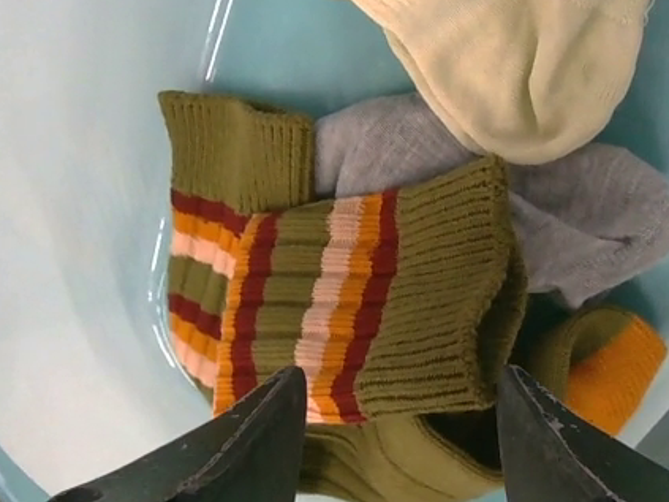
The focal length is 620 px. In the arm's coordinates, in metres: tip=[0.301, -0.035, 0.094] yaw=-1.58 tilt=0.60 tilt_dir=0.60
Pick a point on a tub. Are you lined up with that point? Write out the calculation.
Tub: at (21, 224)
Spot straight below the gripper: (424, 345)
Error right in the picture: about -0.241 m
Error up in the picture: about -0.012 m, ignoring height (the point only appears above the landing spot because of the viewpoint)
Picture right, in the arm's axes = (cos(yaw), sin(yaw)) = (cos(-1.58), sin(-1.58)) = (-0.009, -1.000)
Picture up, in the arm's axes = (-sin(yaw), cos(yaw)) = (1.000, -0.009)
Move = error right * picture right + error up * picture up = -0.241 * (-0.009, -1.000) + (-0.012) * (1.000, -0.009) = (-0.010, 0.241) m
New position = tip + move = (0.301, -0.035) + (-0.010, 0.241) = (0.291, 0.206) m
Length of the move = sqrt((-0.010)^2 + 0.241^2) = 0.241 m
Lined up (within 0.02 m)? 0.241 >= 0.02, so no
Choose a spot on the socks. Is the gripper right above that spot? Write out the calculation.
Socks: at (337, 303)
Spot straight below the gripper: (424, 345)
Error right in the picture: about -0.036 m
Error up in the picture: about -0.001 m
Picture right, in the arm's axes = (cos(yaw), sin(yaw)) = (cos(-1.58), sin(-1.58)) = (-0.009, -1.000)
Picture up, in the arm's axes = (-sin(yaw), cos(yaw)) = (1.000, -0.009)
Move = error right * picture right + error up * picture up = -0.036 * (-0.009, -1.000) + (-0.001) * (1.000, -0.009) = (-0.001, 0.036) m
New position = tip + move = (0.301, -0.035) + (-0.001, 0.036) = (0.300, 0.001) m
Length of the move = sqrt((-0.001)^2 + 0.036^2) = 0.036 m
Lined up (within 0.02 m)? 0.036 >= 0.02, so no
